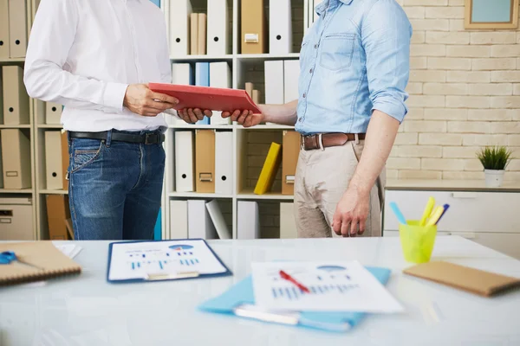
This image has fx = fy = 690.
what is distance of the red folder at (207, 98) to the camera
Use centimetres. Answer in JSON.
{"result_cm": 187}
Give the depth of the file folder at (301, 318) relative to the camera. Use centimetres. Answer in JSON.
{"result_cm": 115}
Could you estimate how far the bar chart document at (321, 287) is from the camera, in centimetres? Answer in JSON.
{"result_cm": 124}
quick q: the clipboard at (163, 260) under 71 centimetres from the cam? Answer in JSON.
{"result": false}
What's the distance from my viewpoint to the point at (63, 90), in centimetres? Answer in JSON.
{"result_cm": 185}
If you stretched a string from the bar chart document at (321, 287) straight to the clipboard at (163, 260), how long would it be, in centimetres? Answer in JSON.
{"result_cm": 34}
